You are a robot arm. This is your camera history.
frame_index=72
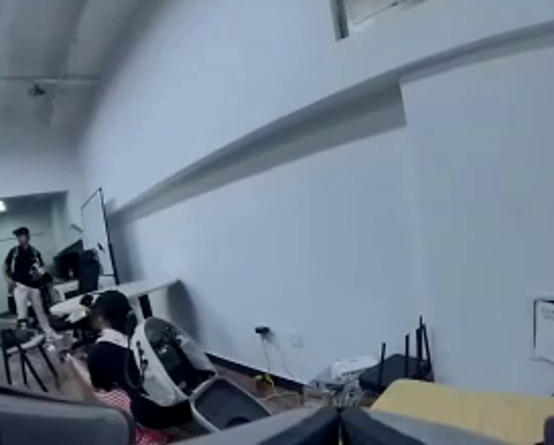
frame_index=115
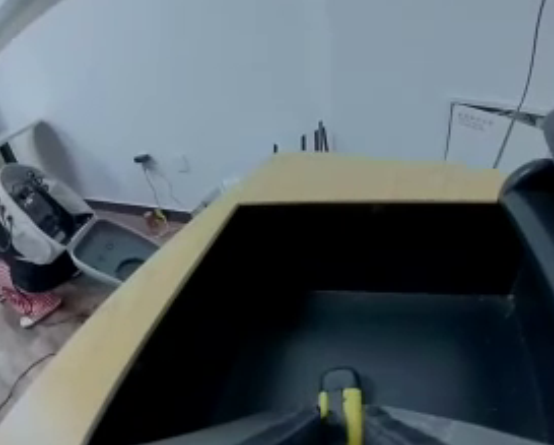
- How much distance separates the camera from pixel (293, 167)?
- around 0.32 metres
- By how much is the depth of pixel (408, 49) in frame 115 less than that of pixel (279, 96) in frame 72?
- 0.62 metres
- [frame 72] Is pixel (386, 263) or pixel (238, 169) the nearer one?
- pixel (386, 263)
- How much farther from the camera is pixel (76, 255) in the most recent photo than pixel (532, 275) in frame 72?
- 0.46 metres
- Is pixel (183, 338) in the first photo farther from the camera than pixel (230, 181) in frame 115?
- yes
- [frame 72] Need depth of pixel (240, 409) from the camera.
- around 1.37 metres
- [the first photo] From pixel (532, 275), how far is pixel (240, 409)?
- around 1.41 metres
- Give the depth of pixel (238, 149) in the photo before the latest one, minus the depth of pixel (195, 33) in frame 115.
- 0.68 metres
